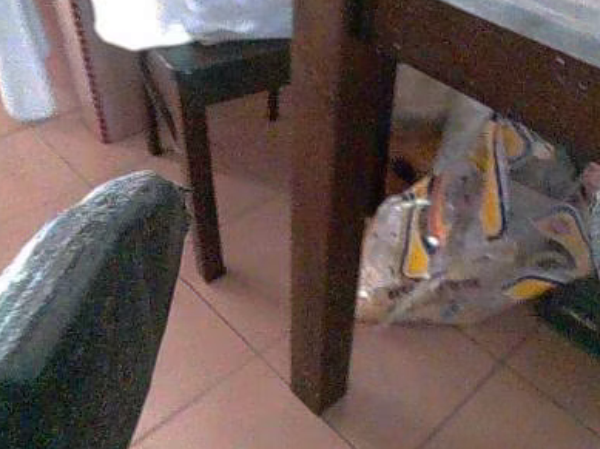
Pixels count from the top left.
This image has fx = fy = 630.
**Question:** quick q: point (457, 381) under 500 mm from the cam? Return a boolean.
**Answer:** False

**Question:** Camera-to-point (168, 429) range (millimetres)? Just the number.
**Answer:** 943

**Question:** Point (110, 196) is how far from the camera (millimetres)? Just the number.
**Answer:** 86

**Question:** I'd like the distance from the camera to point (441, 64). Answer in millimetres. Just the number.
**Answer:** 455

